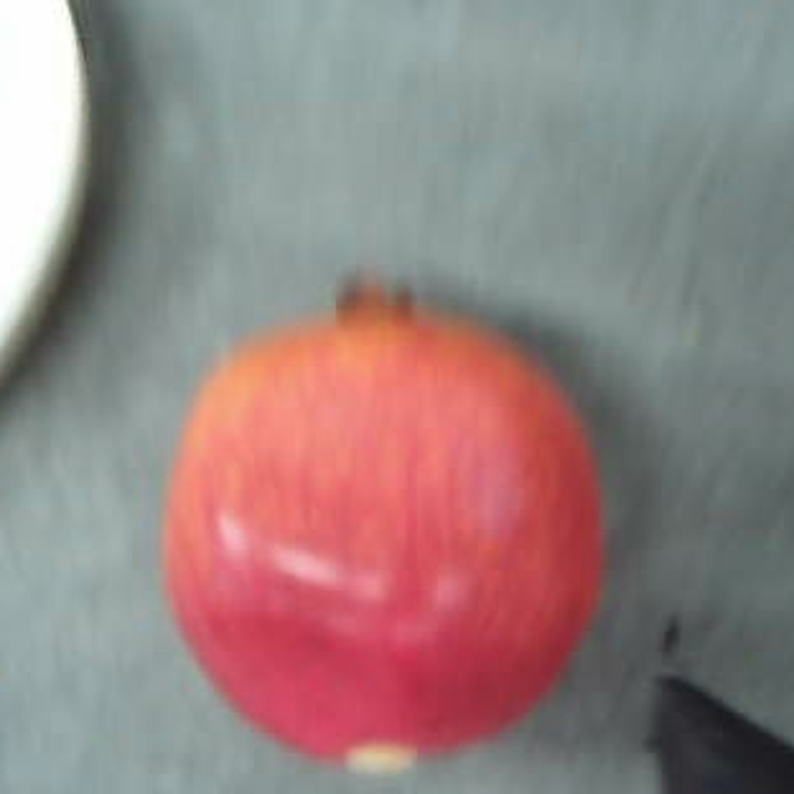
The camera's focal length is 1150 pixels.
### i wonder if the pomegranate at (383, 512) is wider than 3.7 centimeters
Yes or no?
yes

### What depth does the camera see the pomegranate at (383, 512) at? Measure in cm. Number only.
16.8

